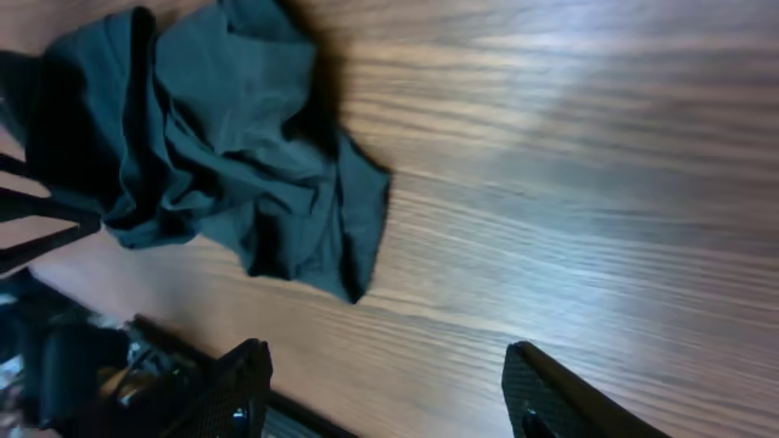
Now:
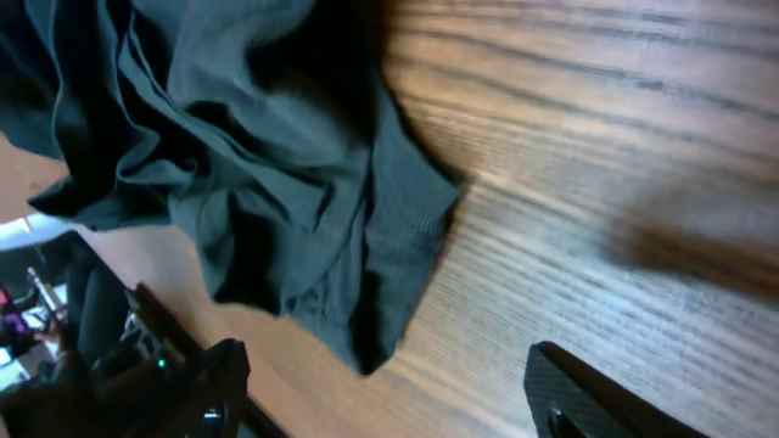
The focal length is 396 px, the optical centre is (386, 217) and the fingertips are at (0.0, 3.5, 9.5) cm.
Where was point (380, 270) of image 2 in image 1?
[352, 232]
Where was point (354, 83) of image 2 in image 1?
[323, 129]
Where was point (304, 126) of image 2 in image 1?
[302, 155]
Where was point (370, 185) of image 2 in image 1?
[339, 183]
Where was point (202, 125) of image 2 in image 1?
[234, 164]
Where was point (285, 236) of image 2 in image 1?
[288, 225]
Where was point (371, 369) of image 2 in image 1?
[356, 299]
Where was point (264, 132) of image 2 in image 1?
[274, 162]
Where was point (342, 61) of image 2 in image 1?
[314, 118]
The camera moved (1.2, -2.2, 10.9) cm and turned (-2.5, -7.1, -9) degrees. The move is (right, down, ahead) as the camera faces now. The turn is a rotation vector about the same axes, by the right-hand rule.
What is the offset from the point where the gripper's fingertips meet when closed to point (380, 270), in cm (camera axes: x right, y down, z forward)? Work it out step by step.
Same point in image 1: (352, 232)
Lens distortion: small
Corrected for the turn = (352, 232) rotated by (2.5, 7.1, 9) degrees = (400, 213)
Disparity in y = 213 − 270 = -57 px
Pixels from centre = 213 − 217 = -4 px
Depth = (focal length × move down − pixels from centre × move ahead) / disparity = (396 × (-2.2) − (-4) × 10.9) / (-57) = (-871.2 − (-43.6)) / (-57) = -827.6 / (-57) = 14.5 cm
Right of the camera = (x − centre x) × depth / focal length = (380 − 386) × 14.5 / 396 = -0.2 cm
Down from the camera = (y − centre y) × depth / focal length = (270 − 217) × 14.5 / 396 = 1.9 cm
From the fingertips = (right, down, depth) − fingertips = (-0.2, 1.9, 14.5) − (0.0, 3.5, 9.5) = (-0.2, -1.6, 5.0) cm
Between the fingers? no
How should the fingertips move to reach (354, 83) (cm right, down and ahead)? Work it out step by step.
Same point in image 1: (323, 129)
Lens distortion: small
Corrected for the turn = (323, 129) rotated by (2.5, 7.1, 9) degrees = (388, 107)
Disparity in x = 388 − 354 = 34 px
Pixels from centre = 388 − 386 = 2 px
Depth = (focal length × move right − pixels from centre × move ahead) / disparity = (396 × 1.2 − 2 × 10.9) / 34 = (475.2 − 21.8) / 34 = 453.4 / 34 = 13.3 cm
Right of the camera = (x − centre x) × depth / focal length = (354 − 386) × 13.3 / 396 = -1.1 cm
Down from the camera = (y − centre y) × depth / focal length = (83 − 217) × 13.3 / 396 = -4.5 cm
From the fingertips = (right, down, depth) − fingertips = (-1.1, -4.5, 13.3) − (0.0, 3.5, 9.5) = (-1.1, -8.0, 3.8) cm
Between the fingers? no
